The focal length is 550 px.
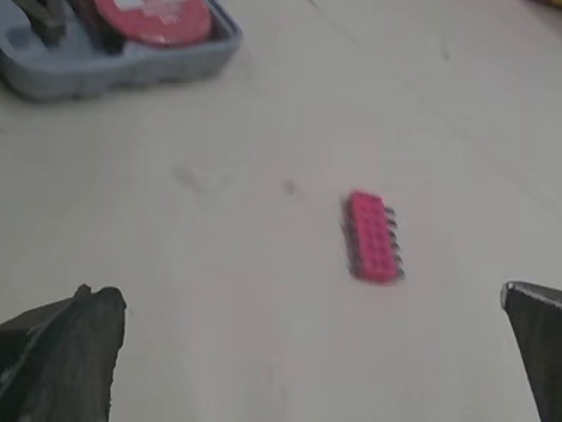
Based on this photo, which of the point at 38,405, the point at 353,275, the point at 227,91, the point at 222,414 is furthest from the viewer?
the point at 227,91

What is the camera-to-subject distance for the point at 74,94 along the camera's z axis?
0.752 ft

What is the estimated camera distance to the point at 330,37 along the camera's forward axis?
1.158 ft

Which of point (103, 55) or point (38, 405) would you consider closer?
point (38, 405)

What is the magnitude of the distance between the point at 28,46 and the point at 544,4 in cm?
52.0

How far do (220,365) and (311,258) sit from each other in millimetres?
66

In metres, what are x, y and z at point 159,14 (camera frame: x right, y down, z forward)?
(-0.055, -0.088, 0.251)

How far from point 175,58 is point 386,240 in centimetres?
12.4

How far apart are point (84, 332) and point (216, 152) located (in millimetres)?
172

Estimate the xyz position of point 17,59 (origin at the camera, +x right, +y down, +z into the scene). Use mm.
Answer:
(-101, -58, 212)

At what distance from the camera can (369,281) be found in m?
0.23

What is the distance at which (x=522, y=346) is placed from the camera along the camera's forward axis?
9.5 centimetres

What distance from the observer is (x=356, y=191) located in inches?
10.18

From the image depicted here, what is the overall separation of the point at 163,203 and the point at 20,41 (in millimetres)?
89

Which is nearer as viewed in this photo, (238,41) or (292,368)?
(292,368)

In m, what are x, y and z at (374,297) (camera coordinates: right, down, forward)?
(0.039, 0.036, 0.225)

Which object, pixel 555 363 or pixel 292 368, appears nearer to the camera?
pixel 555 363

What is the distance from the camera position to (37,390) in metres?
0.06

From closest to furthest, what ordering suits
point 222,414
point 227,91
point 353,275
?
point 222,414
point 353,275
point 227,91

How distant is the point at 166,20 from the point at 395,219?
14.0 cm

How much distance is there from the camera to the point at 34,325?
72 millimetres

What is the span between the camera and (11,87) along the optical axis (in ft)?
0.72

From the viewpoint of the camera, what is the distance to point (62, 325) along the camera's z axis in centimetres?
7.2
